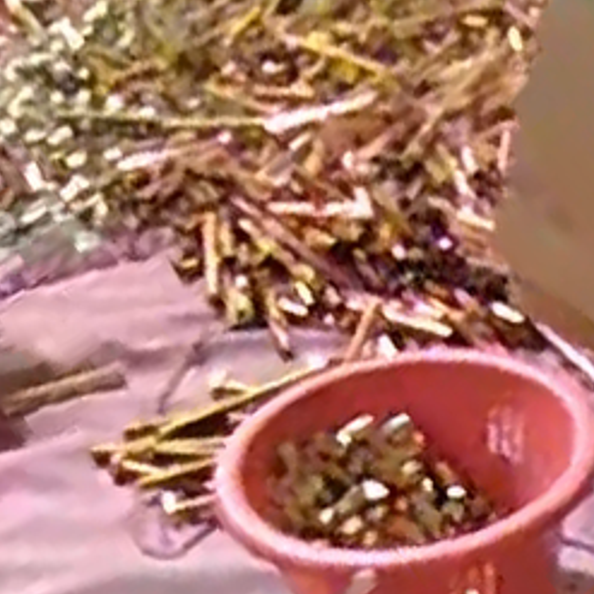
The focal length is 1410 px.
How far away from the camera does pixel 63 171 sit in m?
1.17

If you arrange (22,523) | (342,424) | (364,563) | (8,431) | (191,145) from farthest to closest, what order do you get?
(191,145) > (8,431) > (22,523) > (342,424) > (364,563)

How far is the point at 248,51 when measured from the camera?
1.19 meters

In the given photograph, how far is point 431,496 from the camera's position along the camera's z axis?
72.9 centimetres

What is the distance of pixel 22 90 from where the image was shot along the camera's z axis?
4.079ft

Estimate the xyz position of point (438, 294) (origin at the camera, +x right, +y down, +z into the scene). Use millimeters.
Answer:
(93, -2, 924)

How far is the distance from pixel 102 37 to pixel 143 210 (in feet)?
0.70

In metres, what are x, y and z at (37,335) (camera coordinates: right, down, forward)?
(-0.180, 0.027, 0.998)

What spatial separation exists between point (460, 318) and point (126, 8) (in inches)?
24.61

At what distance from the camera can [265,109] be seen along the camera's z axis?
47.21 inches

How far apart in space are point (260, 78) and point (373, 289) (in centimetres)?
33.1

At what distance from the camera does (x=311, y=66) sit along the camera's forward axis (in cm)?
123.8

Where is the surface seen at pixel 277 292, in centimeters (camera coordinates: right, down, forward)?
(-1.3, -0.3, 97.0)

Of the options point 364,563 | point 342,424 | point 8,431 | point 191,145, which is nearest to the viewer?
point 364,563

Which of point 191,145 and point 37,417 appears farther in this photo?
point 191,145

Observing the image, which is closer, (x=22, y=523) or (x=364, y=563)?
(x=364, y=563)

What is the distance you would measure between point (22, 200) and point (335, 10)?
0.37 meters

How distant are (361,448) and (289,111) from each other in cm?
47.3

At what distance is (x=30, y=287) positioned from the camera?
3.463 feet

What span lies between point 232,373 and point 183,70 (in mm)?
399

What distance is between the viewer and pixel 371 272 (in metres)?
0.95

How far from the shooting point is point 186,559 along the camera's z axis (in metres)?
0.76

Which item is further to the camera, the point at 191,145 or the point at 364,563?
the point at 191,145
